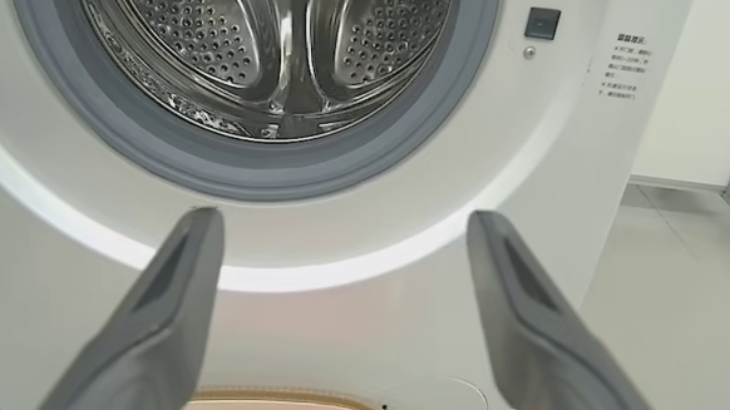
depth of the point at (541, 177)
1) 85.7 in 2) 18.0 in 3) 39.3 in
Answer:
2
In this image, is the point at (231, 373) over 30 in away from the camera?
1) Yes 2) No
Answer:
2
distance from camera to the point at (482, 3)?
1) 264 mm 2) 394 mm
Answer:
2
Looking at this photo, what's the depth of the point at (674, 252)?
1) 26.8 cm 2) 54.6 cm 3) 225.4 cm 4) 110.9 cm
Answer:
4
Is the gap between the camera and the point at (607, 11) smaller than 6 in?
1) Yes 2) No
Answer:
2
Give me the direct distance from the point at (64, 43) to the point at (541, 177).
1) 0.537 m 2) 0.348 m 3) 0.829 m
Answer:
2
